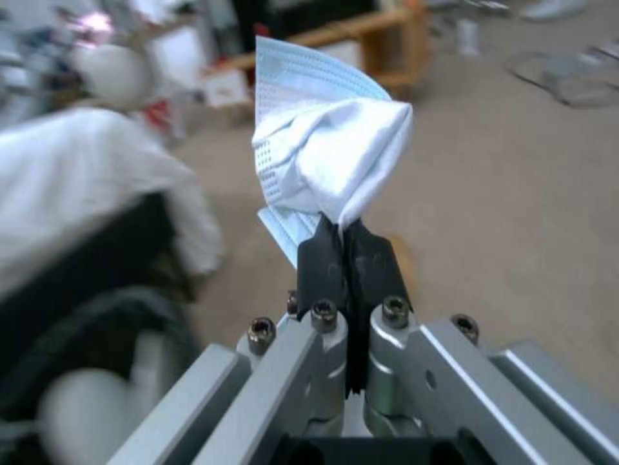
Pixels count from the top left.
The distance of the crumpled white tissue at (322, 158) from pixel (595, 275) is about 0.871 m.
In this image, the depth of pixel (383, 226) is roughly 1.076 m.
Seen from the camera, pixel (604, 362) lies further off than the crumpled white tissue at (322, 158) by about 0.447 m.
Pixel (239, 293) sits 1.033 m from the camera.
